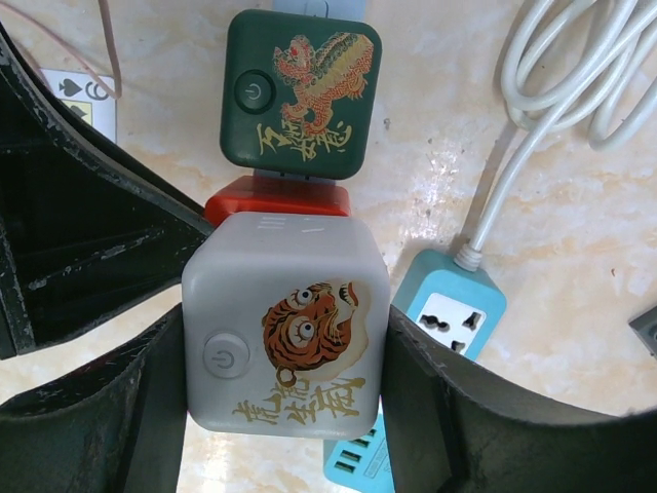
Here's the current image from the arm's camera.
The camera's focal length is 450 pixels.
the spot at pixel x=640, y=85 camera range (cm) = 24.1
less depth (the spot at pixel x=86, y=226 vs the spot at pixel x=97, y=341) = spot at pixel x=86, y=226
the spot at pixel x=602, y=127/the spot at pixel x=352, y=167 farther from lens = spot at pixel x=602, y=127
